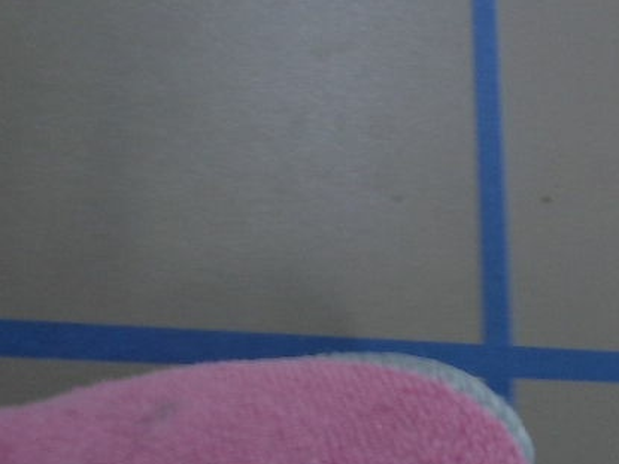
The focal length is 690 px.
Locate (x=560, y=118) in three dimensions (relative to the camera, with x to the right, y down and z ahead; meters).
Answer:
(0.092, -0.042, 0.248)

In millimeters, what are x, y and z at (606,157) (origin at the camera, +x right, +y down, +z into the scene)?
(109, -27, 247)

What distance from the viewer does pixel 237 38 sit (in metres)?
0.232

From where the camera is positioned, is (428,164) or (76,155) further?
(428,164)

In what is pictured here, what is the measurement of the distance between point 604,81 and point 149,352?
0.192 m

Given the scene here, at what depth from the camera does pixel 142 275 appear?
203mm

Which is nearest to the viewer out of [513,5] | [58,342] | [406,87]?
[58,342]

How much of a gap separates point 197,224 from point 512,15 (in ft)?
0.477

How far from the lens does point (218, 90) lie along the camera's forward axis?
22.5 cm

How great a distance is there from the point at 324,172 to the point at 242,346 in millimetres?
62

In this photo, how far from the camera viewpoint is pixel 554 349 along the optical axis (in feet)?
0.724

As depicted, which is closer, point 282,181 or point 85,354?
point 85,354

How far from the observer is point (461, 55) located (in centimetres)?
24.8

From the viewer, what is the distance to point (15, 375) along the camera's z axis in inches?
7.44

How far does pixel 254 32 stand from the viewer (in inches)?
9.22

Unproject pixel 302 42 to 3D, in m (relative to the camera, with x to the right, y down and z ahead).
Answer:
(-0.003, -0.065, 0.237)

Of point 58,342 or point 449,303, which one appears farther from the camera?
point 449,303

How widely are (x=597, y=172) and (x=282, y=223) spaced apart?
11.8cm

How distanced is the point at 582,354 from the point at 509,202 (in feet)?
0.182

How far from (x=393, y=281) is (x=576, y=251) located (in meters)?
0.068

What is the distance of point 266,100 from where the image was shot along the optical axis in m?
0.227

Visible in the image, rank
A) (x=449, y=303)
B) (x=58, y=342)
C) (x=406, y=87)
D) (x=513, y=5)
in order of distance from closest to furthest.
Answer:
(x=58, y=342) → (x=449, y=303) → (x=406, y=87) → (x=513, y=5)

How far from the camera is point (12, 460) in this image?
5.44 inches
